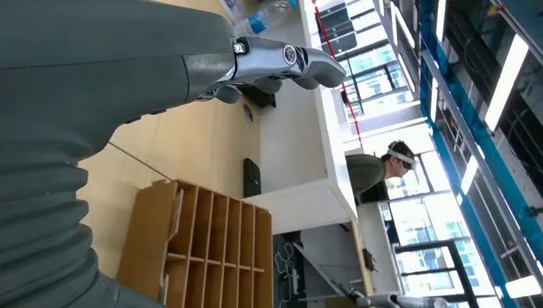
What depth does the camera see the spot at 196,236 at? -> 0.374 meters
What depth does the camera see the spot at 157,273 at? -> 0.304 meters
What is the true 3D distance from the spot at 196,236 to the spot at 170,212? -> 0.057 meters
